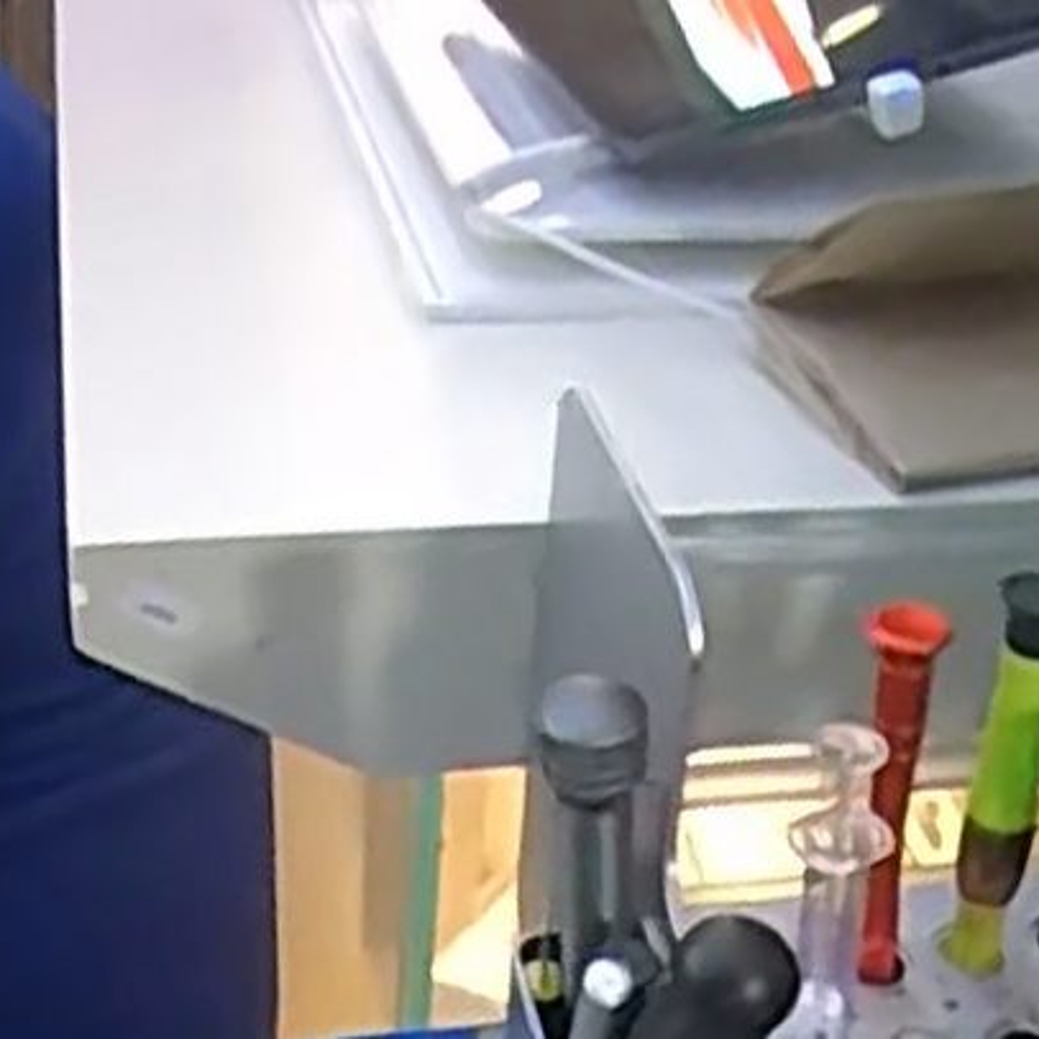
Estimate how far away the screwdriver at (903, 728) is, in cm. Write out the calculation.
Opposite edges: (908, 601), (901, 980)
Actual size across the line of sight ≈ 7.0 cm
Apparent size = sqrt((908 - 901)^2 + (980 - 601)^2) = 379 px
Focal length ≈ 1980 px
Distance = focal length * actual size / apparent size = 1980 * 7.0 / 379 = 36.6 cm
